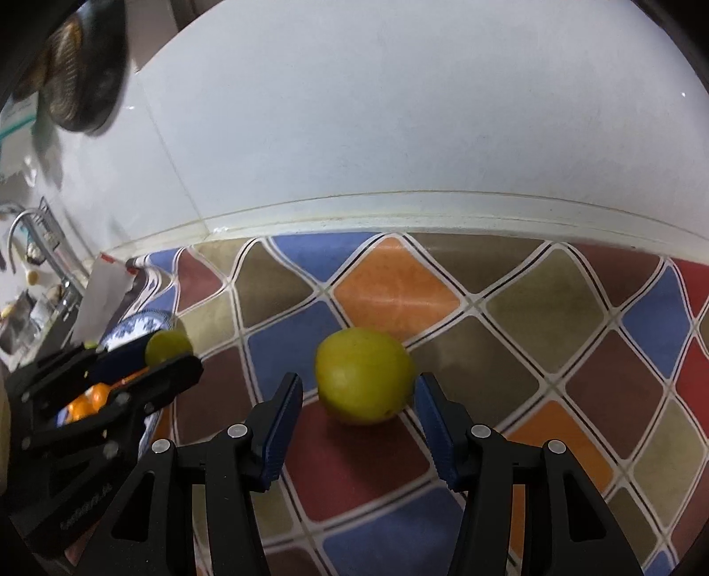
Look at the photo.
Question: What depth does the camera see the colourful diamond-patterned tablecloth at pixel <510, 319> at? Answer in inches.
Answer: 6.1

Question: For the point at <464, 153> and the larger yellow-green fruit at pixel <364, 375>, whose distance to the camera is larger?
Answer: point at <464, 153>

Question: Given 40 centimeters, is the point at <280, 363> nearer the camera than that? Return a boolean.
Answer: True

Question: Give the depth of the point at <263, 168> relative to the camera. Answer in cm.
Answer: 18.6

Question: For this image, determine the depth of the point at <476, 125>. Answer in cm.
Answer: 12.5

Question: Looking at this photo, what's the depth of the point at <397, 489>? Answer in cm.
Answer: 11.0

